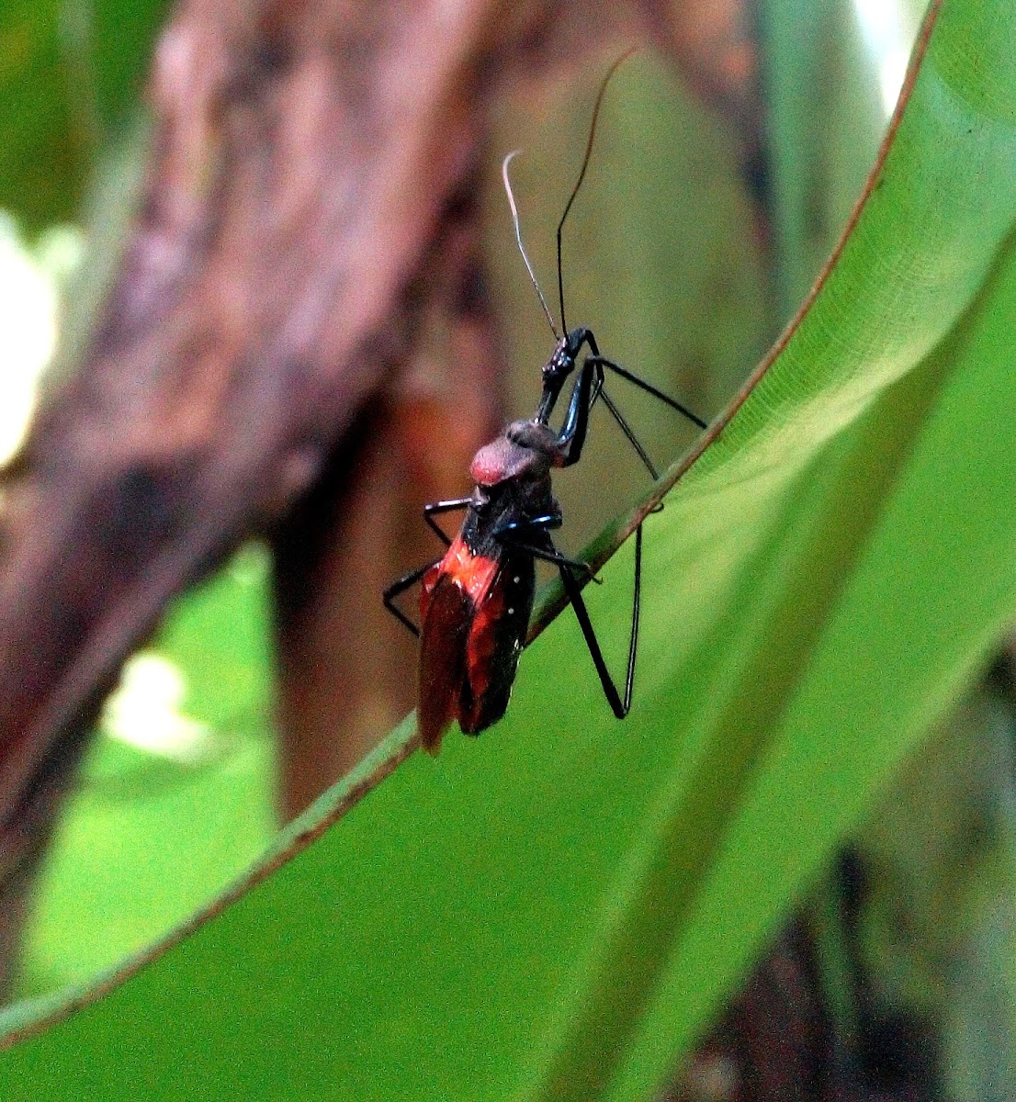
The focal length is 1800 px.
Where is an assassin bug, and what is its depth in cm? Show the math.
Location: (517, 535)
Endpoints: (434, 750), (627, 56)
Size in the image = √((627 − 434)² + (750 − 56)²) = 720 px
Real size ≈ 3.7 cm
Distance from the camera = focal length × real size ÷ size in the image = 1800 × 3.7 ÷ 720 = 9.2 cm
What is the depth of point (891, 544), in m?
0.077
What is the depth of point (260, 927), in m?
0.067
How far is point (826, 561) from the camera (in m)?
0.077
